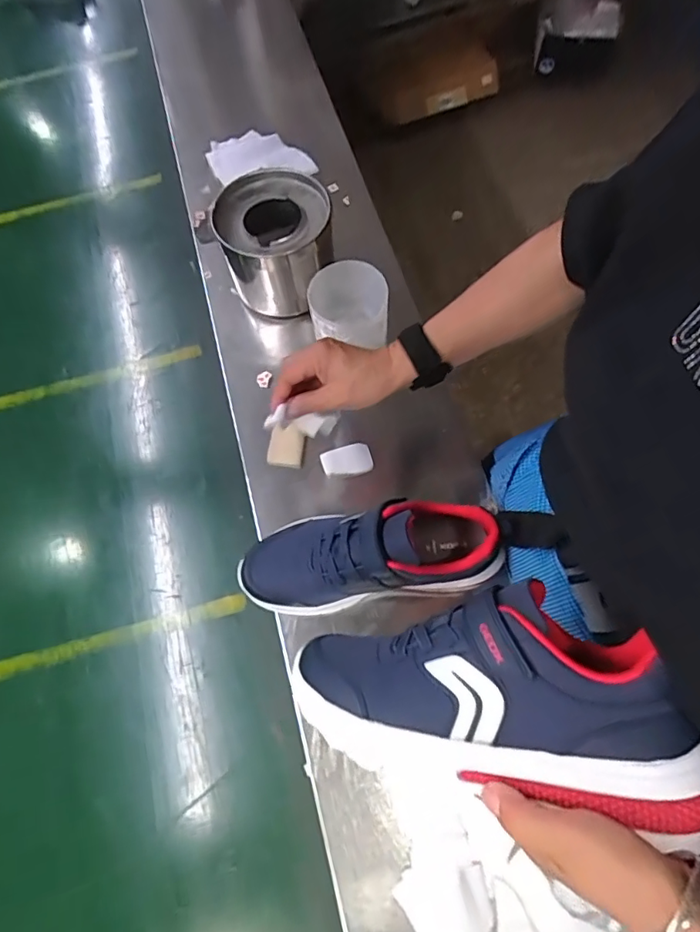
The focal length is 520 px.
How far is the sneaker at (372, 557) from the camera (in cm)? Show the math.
Edges: (237, 577), (500, 535)
Actual size parallel to the image plane ≈ 26.0 cm
Apparent size = √((500 − 237)² + (577 − 535)²) = 266 px
Distance = focal length × actual size / apparent size = 520 × 26.0 / 266 = 50.8 cm
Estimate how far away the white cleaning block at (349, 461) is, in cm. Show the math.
Edges: (322, 468), (371, 455)
Actual size parallel to the image plane ≈ 5.9 cm
Apparent size = √((371 − 322)² + (468 − 455)²) = 51 px
Distance = focal length × actual size / apparent size = 520 × 5.9 / 51 = 60.2 cm
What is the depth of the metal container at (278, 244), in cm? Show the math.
Edges: (271, 169), (272, 319)
Actual size parallel to the image plane ≈ 19.9 cm
Apparent size = √((272 − 271)² + (319 − 169)²) = 150 px
Distance = focal length × actual size / apparent size = 520 × 19.9 / 150 = 69.0 cm
